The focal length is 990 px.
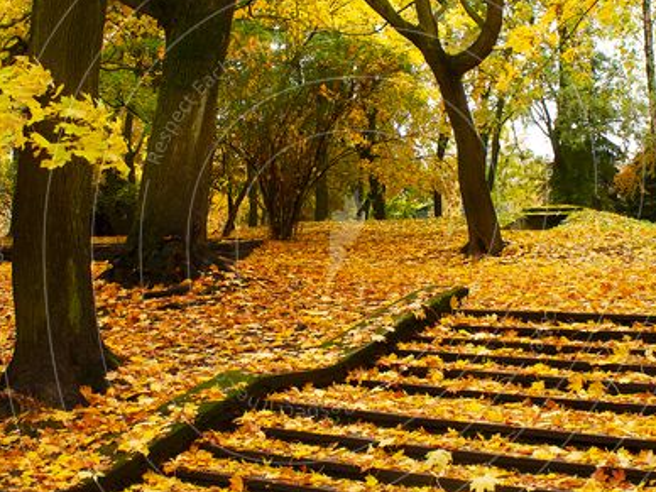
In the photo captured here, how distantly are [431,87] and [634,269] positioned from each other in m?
8.80

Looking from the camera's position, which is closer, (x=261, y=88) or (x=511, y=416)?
(x=511, y=416)

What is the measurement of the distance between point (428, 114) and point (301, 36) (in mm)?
3682

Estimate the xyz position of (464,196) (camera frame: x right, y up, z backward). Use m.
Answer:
(2.28, 0.82, -16.61)

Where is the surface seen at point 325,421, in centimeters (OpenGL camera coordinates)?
(-2, -142, -797)

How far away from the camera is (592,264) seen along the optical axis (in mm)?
15298

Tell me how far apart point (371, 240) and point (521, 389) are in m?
12.3

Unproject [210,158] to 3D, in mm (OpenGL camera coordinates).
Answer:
(-1450, 1081, -12328)

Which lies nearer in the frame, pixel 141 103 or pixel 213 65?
pixel 213 65

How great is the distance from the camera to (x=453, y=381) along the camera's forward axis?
8.61 metres

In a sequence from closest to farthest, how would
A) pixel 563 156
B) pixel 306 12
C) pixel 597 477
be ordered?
pixel 597 477
pixel 306 12
pixel 563 156

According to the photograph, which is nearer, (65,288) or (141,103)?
(65,288)

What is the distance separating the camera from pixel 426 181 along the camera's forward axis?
22341mm

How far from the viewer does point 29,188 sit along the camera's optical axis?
827 centimetres

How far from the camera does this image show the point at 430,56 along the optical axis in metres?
15.5

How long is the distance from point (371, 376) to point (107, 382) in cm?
235

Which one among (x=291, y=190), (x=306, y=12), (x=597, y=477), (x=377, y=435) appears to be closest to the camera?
(x=597, y=477)

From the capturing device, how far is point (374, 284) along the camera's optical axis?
12576 millimetres

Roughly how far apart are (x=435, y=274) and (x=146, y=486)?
7271 mm

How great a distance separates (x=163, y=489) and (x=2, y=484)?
1179mm

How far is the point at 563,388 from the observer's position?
822cm

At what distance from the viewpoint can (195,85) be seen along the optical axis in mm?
11460

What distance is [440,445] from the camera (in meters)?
7.16
